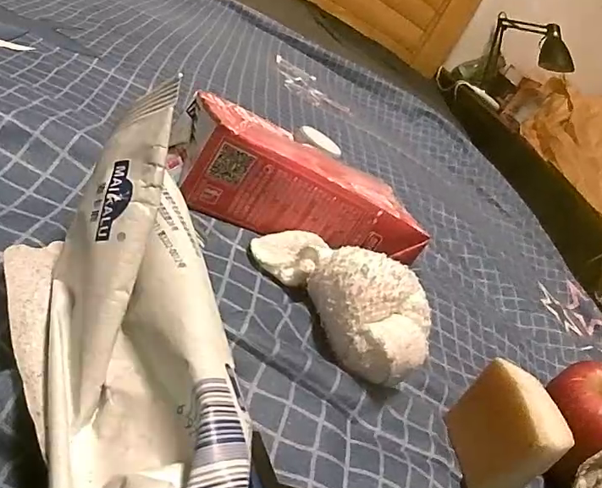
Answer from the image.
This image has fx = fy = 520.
Query: what is distance of the surface at 61,422 to the camera
Give it in metres. Leave out the unit.
Result: 0.087
Query: The surface at 61,141: more than 0.1m from the lens or not? (yes/no)
Result: Yes
Query: Estimate the distance that separates the surface at 575,419 and the surface at 494,2. Give it in metres. Leave out the unit.
Result: 1.907
